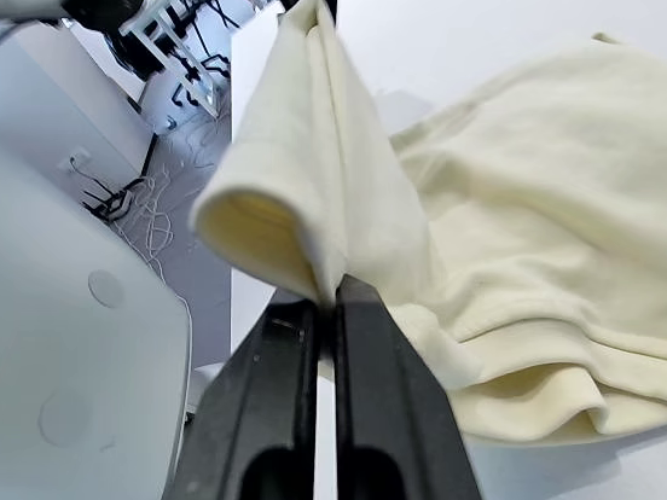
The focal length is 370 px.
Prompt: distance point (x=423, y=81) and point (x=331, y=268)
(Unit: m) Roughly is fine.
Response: approximately 0.31 m

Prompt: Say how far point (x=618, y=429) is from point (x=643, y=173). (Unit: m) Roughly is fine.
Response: approximately 0.12 m

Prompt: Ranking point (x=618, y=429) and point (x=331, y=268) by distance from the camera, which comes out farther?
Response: point (x=618, y=429)

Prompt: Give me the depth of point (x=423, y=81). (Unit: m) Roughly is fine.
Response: approximately 0.34 m

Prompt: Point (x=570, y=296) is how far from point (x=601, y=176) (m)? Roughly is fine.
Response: approximately 0.07 m

